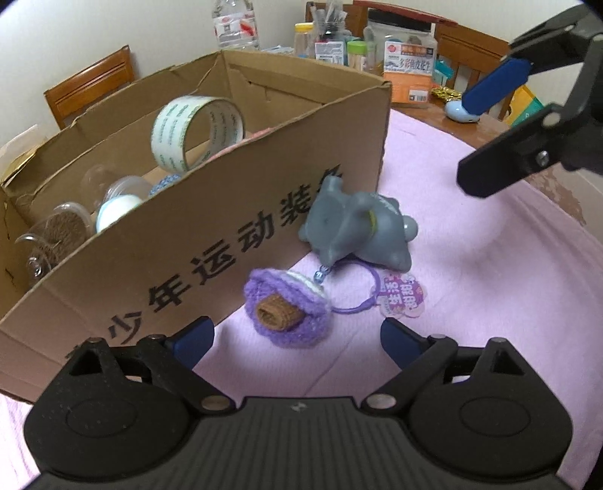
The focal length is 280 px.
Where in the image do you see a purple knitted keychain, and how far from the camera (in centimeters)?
[288,307], 13.9 centimeters

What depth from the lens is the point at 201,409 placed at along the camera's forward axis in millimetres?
54

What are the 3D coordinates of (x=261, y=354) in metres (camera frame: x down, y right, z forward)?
(0.060, -0.022, 0.158)

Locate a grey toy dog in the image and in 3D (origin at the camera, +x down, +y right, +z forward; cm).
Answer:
(356, 226), at (-1.4, 2.9, 14.2)

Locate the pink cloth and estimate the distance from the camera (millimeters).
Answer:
(471,294), 169 millimeters

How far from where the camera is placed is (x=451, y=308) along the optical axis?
165 mm

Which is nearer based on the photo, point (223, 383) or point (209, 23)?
point (223, 383)

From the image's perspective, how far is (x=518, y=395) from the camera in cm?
4.7

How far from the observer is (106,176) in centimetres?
24.4

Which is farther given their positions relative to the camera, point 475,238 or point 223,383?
point 475,238

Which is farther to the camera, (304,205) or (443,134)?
(443,134)

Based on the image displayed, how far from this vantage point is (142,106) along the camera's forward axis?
23.1 cm

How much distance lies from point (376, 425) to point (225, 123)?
284 millimetres

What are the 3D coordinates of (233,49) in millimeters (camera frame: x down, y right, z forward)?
(-214, -69, 233)

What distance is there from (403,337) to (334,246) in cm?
5.8

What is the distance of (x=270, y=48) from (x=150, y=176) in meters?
1.19

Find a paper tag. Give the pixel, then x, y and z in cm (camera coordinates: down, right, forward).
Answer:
[403, 296], at (2.7, 6.8, 17.3)

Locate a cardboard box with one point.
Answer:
[211, 241]

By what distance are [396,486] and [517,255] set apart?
0.749 feet

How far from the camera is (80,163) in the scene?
21.4cm

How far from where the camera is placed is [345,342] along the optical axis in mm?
159

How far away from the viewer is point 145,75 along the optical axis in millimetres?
865
